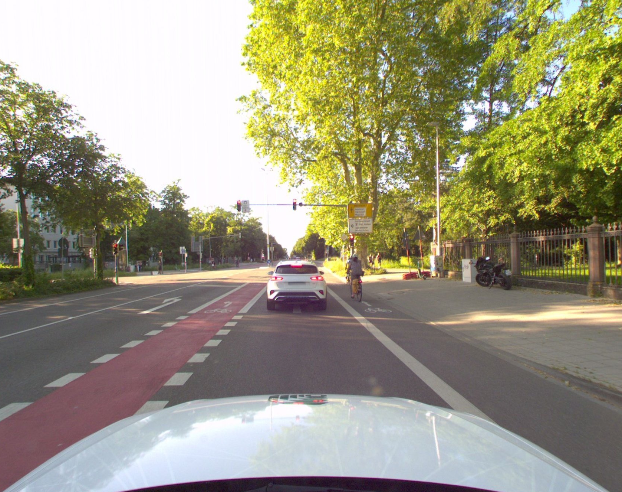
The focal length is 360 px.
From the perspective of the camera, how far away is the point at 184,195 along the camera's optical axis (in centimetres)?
6774

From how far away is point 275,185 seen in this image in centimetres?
2906

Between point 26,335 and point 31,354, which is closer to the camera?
point 31,354

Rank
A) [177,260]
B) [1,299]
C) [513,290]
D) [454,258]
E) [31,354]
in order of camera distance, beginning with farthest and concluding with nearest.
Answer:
[177,260], [454,258], [1,299], [513,290], [31,354]

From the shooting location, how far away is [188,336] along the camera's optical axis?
7.06m

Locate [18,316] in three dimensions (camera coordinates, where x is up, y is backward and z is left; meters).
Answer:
(-2.13, -10.53, 9.01)

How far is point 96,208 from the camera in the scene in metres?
21.8

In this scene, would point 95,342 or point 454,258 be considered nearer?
point 95,342

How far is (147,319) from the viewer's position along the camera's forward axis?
892 cm

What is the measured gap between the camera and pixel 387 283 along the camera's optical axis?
784 inches

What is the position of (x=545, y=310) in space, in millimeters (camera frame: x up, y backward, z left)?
(-1564, -8974, -5627)

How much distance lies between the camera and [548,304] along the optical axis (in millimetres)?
9688

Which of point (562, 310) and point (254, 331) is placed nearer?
point (254, 331)

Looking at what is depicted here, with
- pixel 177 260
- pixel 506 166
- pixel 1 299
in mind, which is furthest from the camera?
pixel 177 260

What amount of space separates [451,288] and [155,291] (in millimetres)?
13717

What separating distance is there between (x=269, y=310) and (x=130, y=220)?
53.2 feet

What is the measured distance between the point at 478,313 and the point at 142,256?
63.2 m

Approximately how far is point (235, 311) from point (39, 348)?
499 centimetres

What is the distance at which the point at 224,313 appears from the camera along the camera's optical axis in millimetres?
10063

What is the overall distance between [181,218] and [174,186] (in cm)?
607

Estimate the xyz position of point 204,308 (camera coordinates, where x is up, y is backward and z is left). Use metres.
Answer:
(-1.96, -11.19, 3.42)

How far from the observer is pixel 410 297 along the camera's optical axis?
13.4 meters

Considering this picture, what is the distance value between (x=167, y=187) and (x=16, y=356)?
213 feet
